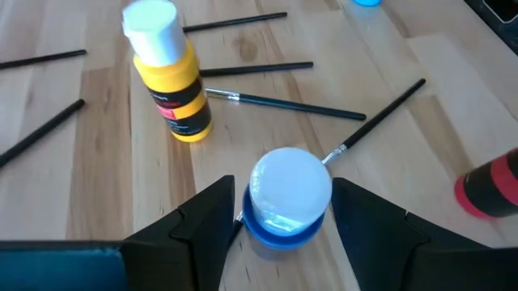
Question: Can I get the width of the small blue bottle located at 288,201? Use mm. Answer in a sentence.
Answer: A grasp on the small blue bottle located at 288,201 requires a jaw opening of about 26 mm.

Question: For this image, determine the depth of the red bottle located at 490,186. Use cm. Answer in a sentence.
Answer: The camera sees the red bottle located at 490,186 at a depth of 15.6 cm.

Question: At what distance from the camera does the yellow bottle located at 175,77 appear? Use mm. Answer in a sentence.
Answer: In this image, the depth of the yellow bottle located at 175,77 is roughly 141 mm.

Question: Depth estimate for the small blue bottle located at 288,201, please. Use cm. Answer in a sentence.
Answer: The distance from the camera to the small blue bottle located at 288,201 is 8.3 cm.

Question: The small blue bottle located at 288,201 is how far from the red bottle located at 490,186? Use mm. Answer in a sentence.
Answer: distance from the red bottle located at 490,186 to the small blue bottle located at 288,201 is roughly 149 mm

